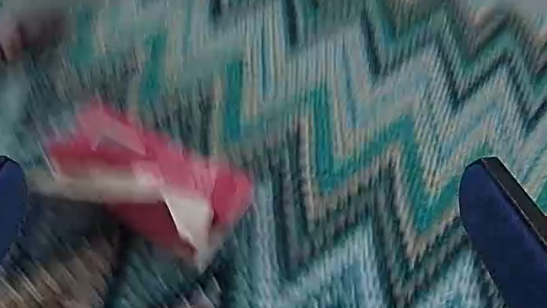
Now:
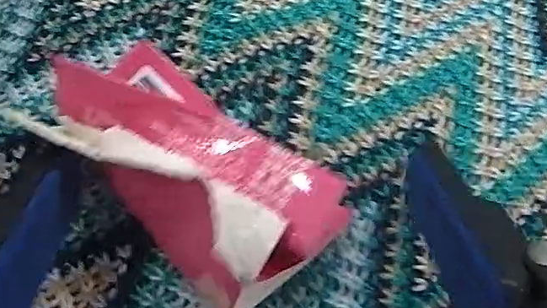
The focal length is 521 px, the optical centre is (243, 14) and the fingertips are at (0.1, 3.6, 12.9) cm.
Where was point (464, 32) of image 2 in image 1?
[316, 76]
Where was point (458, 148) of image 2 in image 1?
[320, 145]
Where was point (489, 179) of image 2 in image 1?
[344, 159]
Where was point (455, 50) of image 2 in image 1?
[310, 88]
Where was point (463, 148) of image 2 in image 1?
[324, 144]
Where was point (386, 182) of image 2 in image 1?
[275, 171]
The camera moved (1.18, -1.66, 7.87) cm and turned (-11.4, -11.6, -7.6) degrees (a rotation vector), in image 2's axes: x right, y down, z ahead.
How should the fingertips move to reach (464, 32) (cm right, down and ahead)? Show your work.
In image 1: (316, 76)
Lens distortion: large, but it mostly cancels out here
With the camera's turn undone = (316, 76) rotated by (11.4, 11.6, 7.6) degrees = (425, -11)
Shift in y = -11 − 32 = -43 px
Pixels from centre = -11 − 14 = -25 px
Depth = (focal length × move down − pixels from centre × move ahead) / shift = (521 × (-1.66) − (-25) × 7.87) / (-43) = (-864.86 − (-196.75)) / (-43) = -668.11 / (-43) = 15.5 cm
Right of the camera ≈ 7.0 cm
Down from the camera ≈ 0.6 cm
Offset = (right, down, depth) − fingertips = (7.0, 0.6, 15.5) − (0.1, 3.6, 12.9) = (6.9, -3.0, 2.6) cm
Between the fingers? no
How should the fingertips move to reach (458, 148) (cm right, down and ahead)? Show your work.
In image 1: (320, 145)
Lens distortion: too large to triangulate
Depth by eye ≈ 12.8 cm
Right of the camera ≈ 5.8 cm
Down from the camera ≈ 3.6 cm
Offset = (right, down, depth) − fingertips = (5.8, 3.6, 12.8) − (0.1, 3.6, 12.9) = (5.7, 0.0, -0.1) cm
Between the fingers? no
